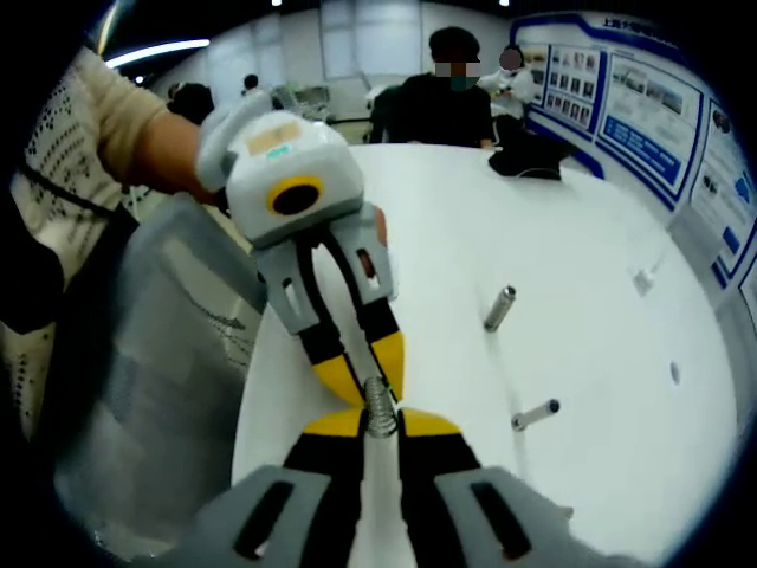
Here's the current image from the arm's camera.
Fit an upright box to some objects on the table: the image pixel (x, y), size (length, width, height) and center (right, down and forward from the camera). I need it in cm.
metal cylinder: [519, 421]; [1.5, 1.2, 5.7]; [12.0, 10.3, 14.5] cm
metal cylinder: [505, 298]; [1.3, 1.2, 5.7]; [11.0, 2.6, 21.2] cm

